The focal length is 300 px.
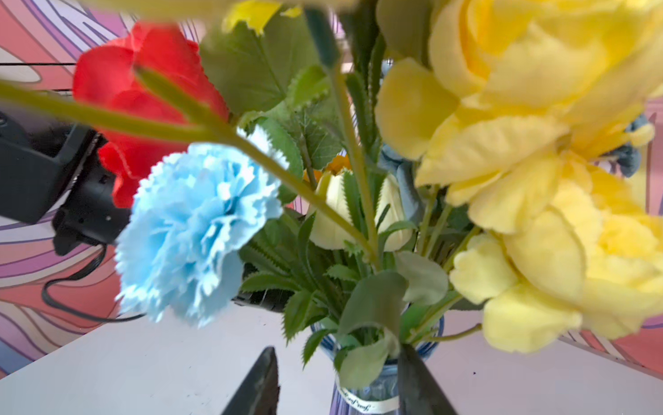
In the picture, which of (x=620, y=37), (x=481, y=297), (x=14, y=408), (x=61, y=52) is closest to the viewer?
(x=620, y=37)

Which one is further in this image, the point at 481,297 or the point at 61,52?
the point at 61,52

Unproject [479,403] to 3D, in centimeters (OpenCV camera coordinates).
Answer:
(19.5, 23.8, 40.0)

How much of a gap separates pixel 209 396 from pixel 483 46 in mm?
497

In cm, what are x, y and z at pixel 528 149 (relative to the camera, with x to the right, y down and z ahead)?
(4.7, -1.3, 7.0)

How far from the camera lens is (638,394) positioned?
1.316ft

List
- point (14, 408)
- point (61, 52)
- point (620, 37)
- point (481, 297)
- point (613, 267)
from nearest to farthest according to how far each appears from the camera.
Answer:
point (620, 37)
point (613, 267)
point (481, 297)
point (14, 408)
point (61, 52)

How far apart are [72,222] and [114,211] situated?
0.026 metres

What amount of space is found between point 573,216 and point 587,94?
33mm

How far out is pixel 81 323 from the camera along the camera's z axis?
1.953ft

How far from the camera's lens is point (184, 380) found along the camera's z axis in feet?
1.485

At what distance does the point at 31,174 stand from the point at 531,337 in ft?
0.786

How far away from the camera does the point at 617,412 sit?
0.382 metres

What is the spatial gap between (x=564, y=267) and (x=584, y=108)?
0.128ft

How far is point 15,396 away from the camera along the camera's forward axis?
449 mm

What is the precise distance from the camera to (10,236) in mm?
505

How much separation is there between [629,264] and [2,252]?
73.9 cm

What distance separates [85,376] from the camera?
0.471 metres

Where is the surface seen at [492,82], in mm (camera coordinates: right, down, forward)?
(36, -26, 65)

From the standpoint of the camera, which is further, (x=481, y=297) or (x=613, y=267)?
(x=481, y=297)

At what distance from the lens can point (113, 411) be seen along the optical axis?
42.0cm

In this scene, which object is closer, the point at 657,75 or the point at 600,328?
the point at 657,75

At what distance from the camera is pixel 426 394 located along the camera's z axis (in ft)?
0.238
